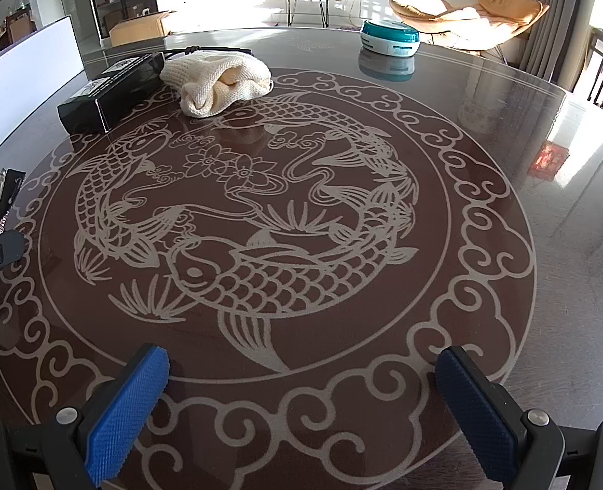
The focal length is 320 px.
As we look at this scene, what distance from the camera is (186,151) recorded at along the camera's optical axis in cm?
20.1

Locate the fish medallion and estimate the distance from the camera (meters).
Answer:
(242, 230), 0.158 meters

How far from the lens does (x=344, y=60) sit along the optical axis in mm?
310

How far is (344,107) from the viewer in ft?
0.778

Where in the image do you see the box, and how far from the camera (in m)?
(108, 95), 0.213 m

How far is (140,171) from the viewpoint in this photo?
191 millimetres

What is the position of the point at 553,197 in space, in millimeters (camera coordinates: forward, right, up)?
(182, 187, 37)

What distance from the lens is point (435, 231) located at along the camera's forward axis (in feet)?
0.523

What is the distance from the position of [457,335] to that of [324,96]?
21.3 cm

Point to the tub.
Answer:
(391, 36)

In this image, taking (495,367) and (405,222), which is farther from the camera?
(405,222)

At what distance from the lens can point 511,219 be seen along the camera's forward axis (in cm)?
16.7

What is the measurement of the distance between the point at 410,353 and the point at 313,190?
0.101 metres

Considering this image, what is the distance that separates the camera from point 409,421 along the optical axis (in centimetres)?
10.2

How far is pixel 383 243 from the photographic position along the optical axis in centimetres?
15.4

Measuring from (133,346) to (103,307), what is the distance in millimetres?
28

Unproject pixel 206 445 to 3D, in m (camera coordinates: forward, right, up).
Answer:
(0.097, -0.035, -0.073)

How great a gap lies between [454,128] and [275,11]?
2640 millimetres

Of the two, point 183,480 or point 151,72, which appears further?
point 151,72

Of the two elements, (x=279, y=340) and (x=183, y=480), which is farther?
(x=279, y=340)
